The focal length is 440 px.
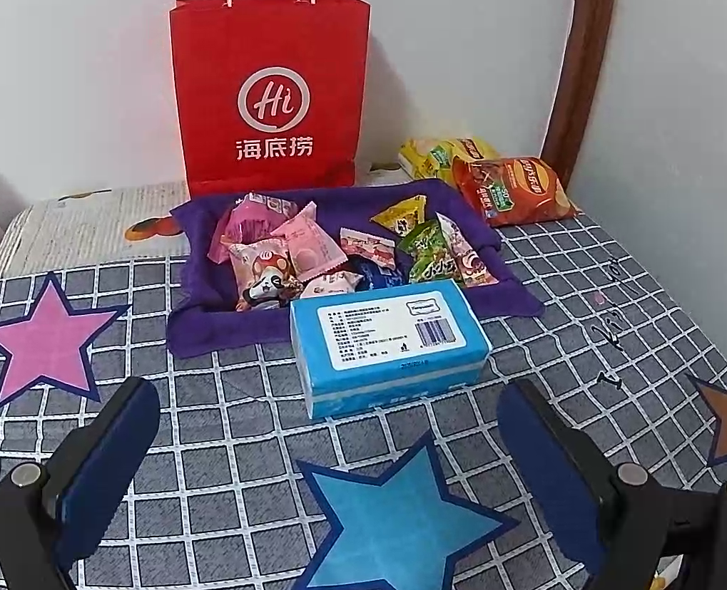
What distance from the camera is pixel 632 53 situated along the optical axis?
58.1 cm

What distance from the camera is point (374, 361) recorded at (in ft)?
1.103

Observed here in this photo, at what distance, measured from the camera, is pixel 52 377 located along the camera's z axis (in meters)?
0.334

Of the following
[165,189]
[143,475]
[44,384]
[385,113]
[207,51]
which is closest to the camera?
[143,475]

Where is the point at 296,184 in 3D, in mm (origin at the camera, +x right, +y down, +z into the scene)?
(-87, -145, 557)

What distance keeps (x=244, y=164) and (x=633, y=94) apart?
2.200 ft

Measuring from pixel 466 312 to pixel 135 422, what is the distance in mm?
326

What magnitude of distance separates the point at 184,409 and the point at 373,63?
535 millimetres

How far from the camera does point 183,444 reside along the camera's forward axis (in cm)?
31.7

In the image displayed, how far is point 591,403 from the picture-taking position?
390 millimetres

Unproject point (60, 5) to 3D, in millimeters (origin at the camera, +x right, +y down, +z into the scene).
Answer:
(-380, -364, 364)

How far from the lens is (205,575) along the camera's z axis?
242mm

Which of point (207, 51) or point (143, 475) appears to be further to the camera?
point (207, 51)

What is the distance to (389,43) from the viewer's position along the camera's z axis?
1.891 ft

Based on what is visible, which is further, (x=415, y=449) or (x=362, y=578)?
(x=415, y=449)

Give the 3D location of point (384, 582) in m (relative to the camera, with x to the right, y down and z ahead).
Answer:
(0.019, 0.200, 0.258)

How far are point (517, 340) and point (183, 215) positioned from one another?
407 mm

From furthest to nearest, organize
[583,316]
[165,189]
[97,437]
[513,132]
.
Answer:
[513,132] > [165,189] > [583,316] > [97,437]

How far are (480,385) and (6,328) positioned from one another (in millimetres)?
491

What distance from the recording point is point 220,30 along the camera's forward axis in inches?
15.13

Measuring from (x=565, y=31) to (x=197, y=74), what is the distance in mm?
666

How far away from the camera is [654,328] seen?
472mm

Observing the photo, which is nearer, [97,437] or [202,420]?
[97,437]
